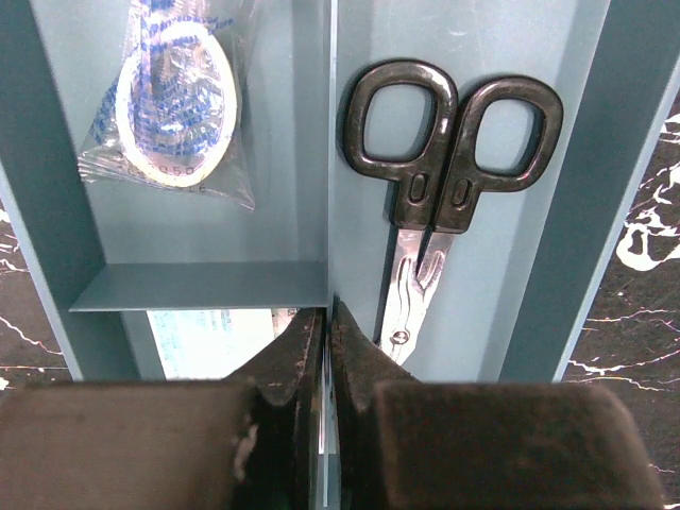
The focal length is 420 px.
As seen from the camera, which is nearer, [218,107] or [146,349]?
[218,107]

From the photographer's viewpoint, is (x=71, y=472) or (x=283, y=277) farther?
(x=283, y=277)

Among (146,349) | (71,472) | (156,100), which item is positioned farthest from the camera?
(146,349)

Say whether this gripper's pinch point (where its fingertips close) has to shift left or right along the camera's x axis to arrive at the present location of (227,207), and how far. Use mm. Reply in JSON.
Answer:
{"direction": "left", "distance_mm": 30}

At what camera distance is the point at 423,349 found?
0.524 ft

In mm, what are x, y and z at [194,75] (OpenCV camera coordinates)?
(-33, -43, 98)

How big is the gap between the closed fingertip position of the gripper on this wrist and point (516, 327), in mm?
70

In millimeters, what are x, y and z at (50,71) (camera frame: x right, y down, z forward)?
(-73, -48, 106)

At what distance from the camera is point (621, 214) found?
0.106 m

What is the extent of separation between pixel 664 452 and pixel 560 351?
0.449ft

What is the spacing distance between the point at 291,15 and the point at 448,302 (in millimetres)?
103

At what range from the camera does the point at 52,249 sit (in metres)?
0.111

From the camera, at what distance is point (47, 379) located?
0.523 ft

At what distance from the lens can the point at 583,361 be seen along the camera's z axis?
6.74 inches

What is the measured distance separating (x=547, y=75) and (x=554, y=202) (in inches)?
1.48

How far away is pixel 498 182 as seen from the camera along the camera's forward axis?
4.72 inches

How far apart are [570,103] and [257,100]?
0.282 ft

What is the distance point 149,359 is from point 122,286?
0.044 m

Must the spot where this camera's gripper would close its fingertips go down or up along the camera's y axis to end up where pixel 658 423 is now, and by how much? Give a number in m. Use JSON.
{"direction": "down", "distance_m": 0.059}

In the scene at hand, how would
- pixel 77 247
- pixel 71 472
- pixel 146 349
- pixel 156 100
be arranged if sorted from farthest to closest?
pixel 146 349 → pixel 77 247 → pixel 156 100 → pixel 71 472

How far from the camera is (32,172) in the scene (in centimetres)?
10.3

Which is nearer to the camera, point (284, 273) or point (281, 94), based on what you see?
point (281, 94)

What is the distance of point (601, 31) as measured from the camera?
10.5 centimetres

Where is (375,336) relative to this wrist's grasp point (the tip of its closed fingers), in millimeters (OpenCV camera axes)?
(18, 10, 7)

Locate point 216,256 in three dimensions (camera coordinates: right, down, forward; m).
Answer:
(-0.038, 0.000, 0.136)

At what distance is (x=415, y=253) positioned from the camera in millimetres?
132

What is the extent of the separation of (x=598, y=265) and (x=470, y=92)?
0.059 meters
